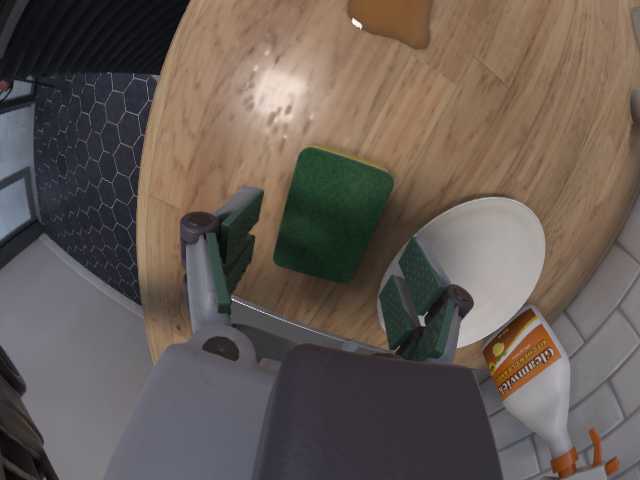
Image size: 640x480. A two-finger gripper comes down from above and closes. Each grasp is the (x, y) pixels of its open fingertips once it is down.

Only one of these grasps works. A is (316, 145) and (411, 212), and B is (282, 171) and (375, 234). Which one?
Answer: B

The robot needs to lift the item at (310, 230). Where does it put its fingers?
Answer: [[276, 195], [380, 227]]

